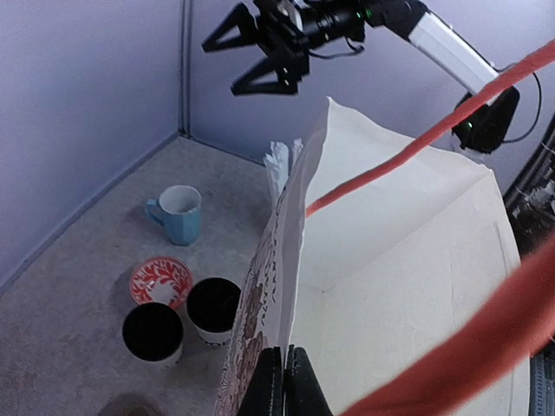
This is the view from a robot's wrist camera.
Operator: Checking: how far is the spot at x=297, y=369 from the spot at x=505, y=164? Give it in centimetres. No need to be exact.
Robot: 85 centimetres
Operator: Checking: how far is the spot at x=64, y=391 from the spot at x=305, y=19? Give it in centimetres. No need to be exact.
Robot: 67 centimetres
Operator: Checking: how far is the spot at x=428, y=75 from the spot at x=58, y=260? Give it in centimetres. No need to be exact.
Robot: 93 centimetres
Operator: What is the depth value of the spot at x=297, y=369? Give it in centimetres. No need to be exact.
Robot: 8 centimetres
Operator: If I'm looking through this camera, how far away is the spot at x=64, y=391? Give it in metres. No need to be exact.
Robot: 0.36 metres
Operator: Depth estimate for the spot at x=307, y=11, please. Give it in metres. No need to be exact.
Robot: 0.32 metres
